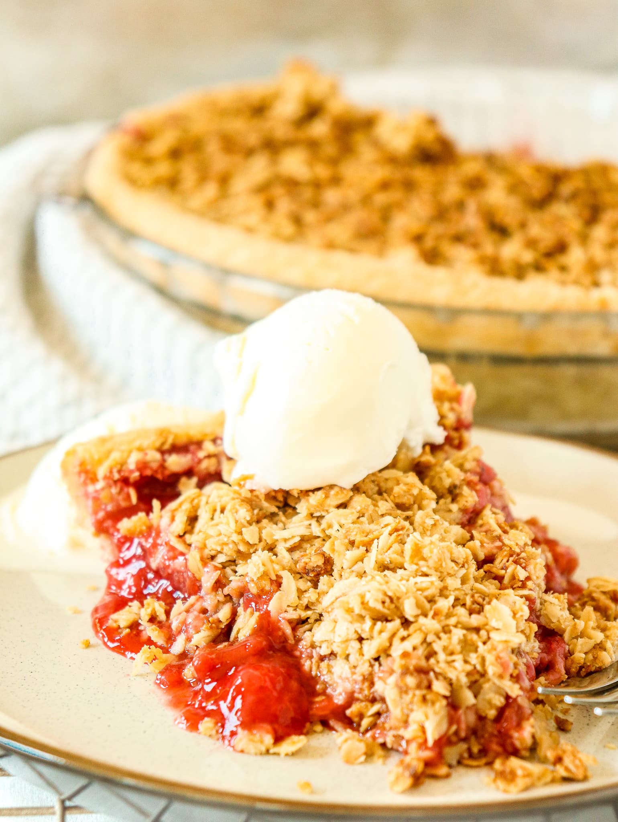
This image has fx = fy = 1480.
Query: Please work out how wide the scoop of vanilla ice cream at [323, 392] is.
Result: roughly 50mm
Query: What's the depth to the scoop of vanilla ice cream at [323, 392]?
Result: roughly 351mm
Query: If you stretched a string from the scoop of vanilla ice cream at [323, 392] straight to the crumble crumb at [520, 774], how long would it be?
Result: roughly 104mm
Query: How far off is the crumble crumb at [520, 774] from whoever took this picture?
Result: roughly 291mm
